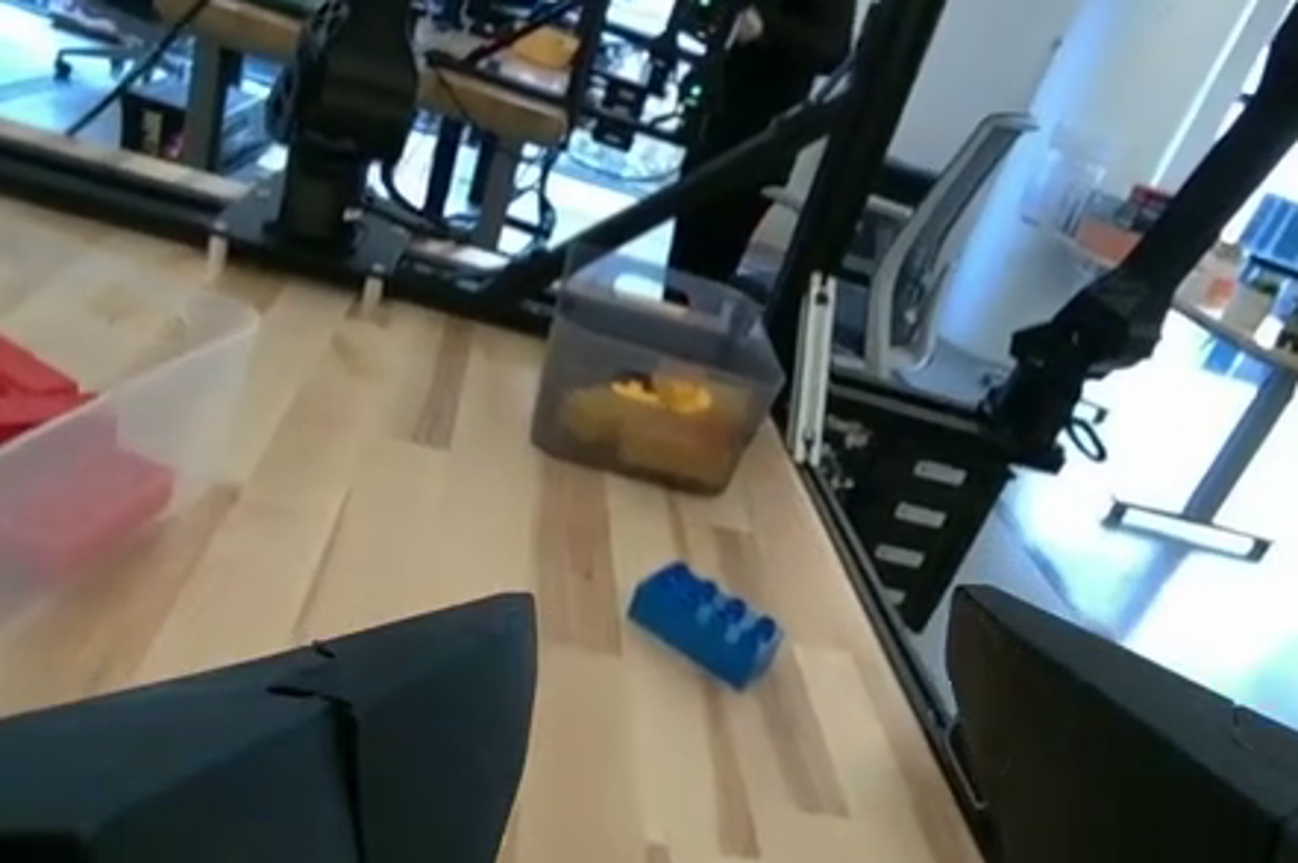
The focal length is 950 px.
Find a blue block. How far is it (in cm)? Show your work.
Position in the image: (700, 620)
Edge pixels: (640, 582), (766, 663)
Apparent size = √((766 − 640)² + (663 − 582)²) = 150 px
Real size ≈ 6.8 cm
Distance from the camera = focal length × real size / apparent size = 950 × 6.8 / 150 = 43.1 cm
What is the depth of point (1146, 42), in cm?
405.0
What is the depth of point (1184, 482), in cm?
361.6
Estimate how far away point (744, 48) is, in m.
2.021
